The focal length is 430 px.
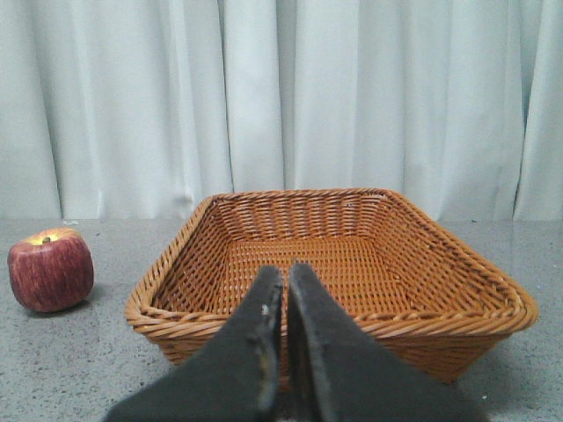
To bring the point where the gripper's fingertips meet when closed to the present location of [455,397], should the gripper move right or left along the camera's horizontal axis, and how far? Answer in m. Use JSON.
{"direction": "right", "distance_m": 0.022}

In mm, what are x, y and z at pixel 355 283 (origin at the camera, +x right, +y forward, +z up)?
(69, 405, -84)

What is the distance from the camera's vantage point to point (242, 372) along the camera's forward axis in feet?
0.20

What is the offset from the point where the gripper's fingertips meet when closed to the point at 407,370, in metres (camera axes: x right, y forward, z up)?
(0.019, -0.053, 0.007)

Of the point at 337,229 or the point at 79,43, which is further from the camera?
the point at 79,43

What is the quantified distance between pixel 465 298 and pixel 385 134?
14.81 inches

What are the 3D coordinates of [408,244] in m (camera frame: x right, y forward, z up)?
(0.123, 0.422, -0.050)

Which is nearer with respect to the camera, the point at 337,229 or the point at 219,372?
the point at 219,372

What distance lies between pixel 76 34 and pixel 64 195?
9.83 inches

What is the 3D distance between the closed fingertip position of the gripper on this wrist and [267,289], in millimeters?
25

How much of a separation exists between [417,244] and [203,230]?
21.4cm

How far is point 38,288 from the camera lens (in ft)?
1.20

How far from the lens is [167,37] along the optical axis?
0.63 metres

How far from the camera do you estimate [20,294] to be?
0.37 metres

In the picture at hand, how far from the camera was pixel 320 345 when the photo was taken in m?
0.07

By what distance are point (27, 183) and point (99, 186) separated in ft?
0.36

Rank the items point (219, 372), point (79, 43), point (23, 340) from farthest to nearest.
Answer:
1. point (79, 43)
2. point (23, 340)
3. point (219, 372)

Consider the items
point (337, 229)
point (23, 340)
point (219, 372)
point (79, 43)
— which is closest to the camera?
point (219, 372)

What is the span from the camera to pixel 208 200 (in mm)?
515

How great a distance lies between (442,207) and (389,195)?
7.07 inches

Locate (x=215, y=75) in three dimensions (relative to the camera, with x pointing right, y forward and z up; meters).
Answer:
(-0.097, 0.627, 0.171)

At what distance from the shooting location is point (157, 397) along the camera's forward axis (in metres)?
0.06

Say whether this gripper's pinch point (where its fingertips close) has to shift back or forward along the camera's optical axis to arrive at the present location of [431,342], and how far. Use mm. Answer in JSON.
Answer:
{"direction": "forward", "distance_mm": 121}

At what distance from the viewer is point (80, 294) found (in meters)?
0.39

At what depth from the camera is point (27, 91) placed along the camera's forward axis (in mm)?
647

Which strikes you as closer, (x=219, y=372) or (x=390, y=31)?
(x=219, y=372)

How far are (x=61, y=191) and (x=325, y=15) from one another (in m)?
0.49
